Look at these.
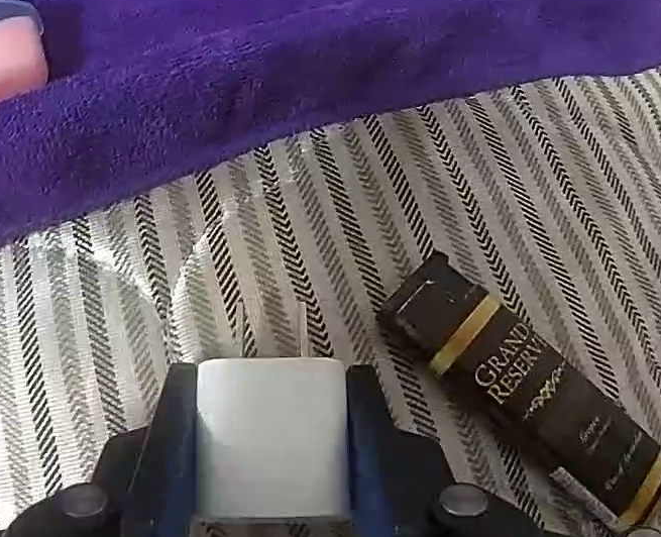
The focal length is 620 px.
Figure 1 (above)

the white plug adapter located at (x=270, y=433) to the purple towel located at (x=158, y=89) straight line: 70 millimetres.
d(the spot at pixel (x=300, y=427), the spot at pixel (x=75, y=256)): 71 millimetres.
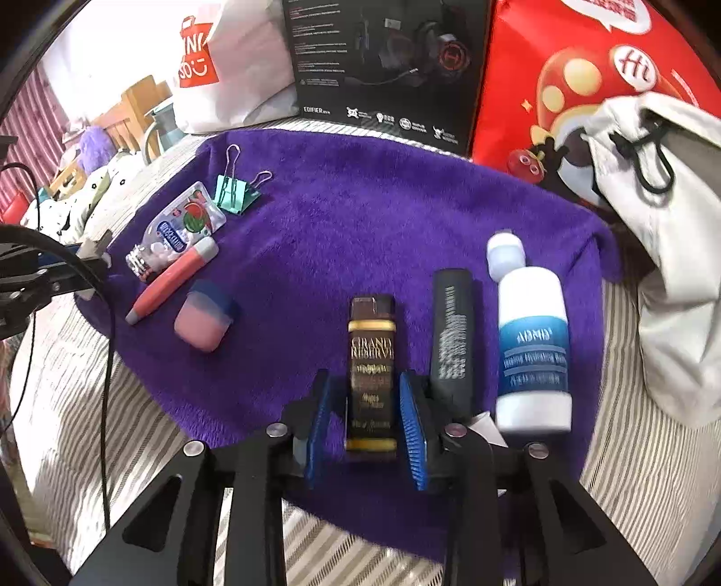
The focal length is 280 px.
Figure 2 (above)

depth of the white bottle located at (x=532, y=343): 99 millimetres.
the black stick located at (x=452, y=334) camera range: 126 millimetres.
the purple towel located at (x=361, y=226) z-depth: 177 millimetres.
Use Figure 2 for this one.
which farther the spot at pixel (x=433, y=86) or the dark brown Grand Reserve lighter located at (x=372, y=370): The spot at pixel (x=433, y=86).
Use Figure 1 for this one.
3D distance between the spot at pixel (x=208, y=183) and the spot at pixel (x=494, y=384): 82 millimetres.
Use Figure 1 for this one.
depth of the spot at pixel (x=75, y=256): 137 millimetres.
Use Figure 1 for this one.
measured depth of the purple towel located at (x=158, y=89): 118 millimetres.
